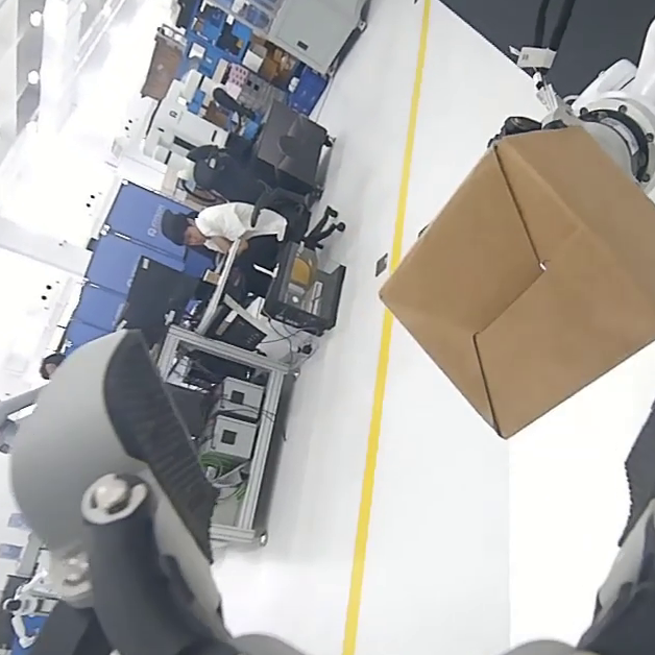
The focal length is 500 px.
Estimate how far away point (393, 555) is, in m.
1.979
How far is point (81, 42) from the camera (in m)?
7.928
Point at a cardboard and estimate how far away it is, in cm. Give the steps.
Location: (548, 271)
Opposite edges: (448, 202), (635, 352)
Apparent size = sqrt((635 - 448)**2 + (352 - 202)**2) = 240 px
Real size ~ 8.5 cm
Depth = focal length * real size / apparent size = 500 * 8.5 / 240 = 17.7 cm
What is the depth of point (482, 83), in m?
2.659
